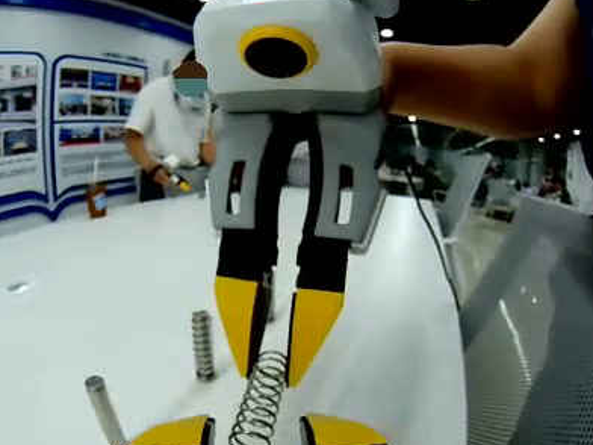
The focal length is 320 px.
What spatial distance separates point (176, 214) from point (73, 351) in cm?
77.4

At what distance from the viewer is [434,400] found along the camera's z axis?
0.672 ft

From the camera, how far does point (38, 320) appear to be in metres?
0.271

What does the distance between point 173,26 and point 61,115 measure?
1532mm

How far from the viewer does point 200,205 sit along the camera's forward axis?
1141 millimetres

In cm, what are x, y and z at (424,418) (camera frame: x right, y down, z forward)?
(9.8, 13.4, 18.6)

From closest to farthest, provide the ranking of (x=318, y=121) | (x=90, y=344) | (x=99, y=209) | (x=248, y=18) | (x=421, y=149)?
(x=248, y=18) → (x=318, y=121) → (x=90, y=344) → (x=99, y=209) → (x=421, y=149)

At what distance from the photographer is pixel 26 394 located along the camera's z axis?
15.8 cm

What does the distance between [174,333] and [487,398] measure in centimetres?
32.8

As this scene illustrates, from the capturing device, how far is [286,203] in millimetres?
1160

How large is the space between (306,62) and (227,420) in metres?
0.208

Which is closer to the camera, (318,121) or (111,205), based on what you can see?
(318,121)

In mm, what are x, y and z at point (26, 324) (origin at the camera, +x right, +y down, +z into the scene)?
(-307, 108, 257)

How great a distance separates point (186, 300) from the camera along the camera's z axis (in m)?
0.360

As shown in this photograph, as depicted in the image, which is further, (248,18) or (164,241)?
(164,241)

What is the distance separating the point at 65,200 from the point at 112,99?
89.9 centimetres

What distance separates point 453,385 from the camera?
22.2 centimetres

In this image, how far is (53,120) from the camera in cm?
168.5

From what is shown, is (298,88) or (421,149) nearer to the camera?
(298,88)

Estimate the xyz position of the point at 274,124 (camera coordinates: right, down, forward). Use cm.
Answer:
(-0.9, -4.6, 14.7)

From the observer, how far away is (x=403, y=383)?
0.227m

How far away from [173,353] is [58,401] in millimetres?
113

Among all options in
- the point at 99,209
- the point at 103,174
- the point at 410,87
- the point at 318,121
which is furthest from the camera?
the point at 103,174
